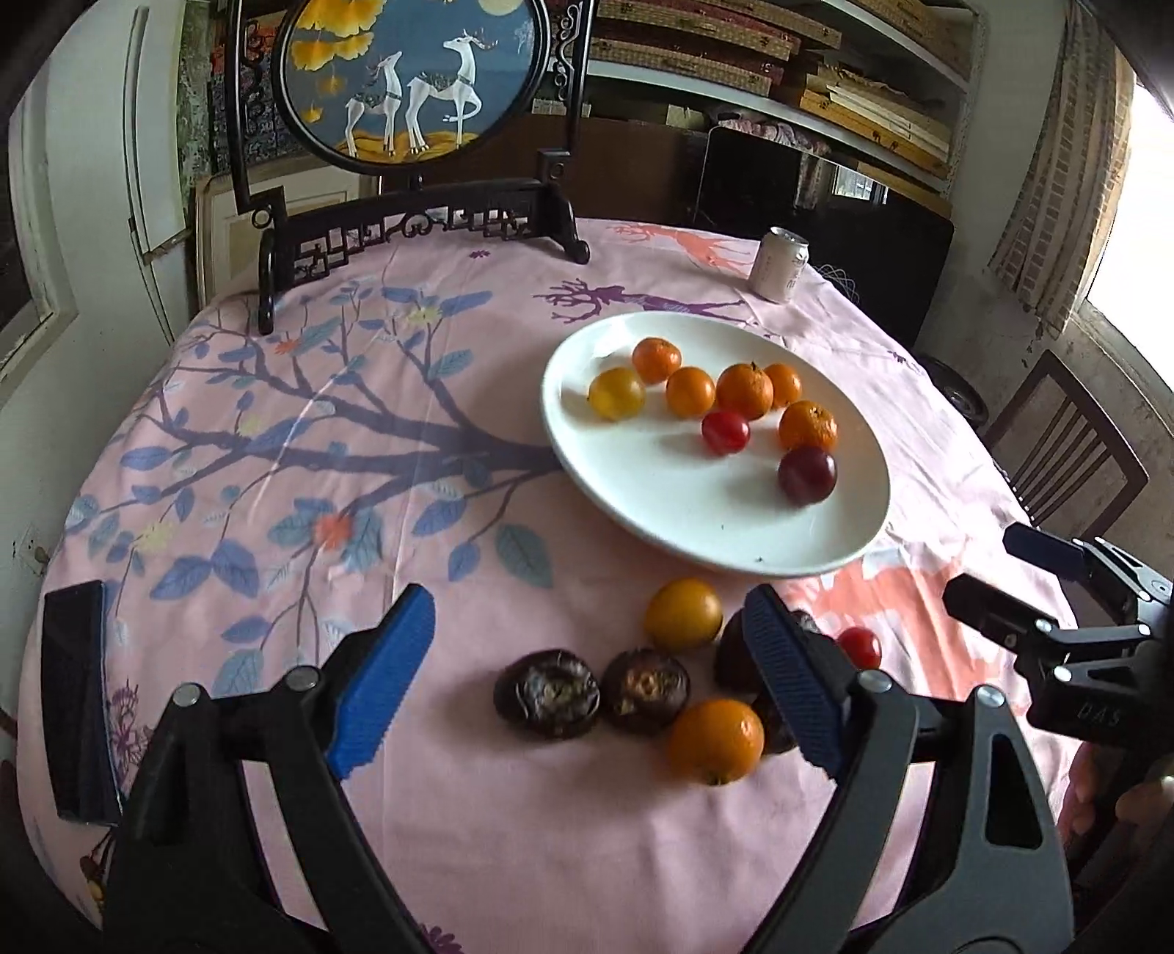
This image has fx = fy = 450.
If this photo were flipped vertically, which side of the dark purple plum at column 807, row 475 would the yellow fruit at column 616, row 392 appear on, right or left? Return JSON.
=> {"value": "left"}
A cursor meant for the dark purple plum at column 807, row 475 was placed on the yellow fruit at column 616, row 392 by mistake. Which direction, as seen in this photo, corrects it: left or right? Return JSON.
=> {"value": "right"}
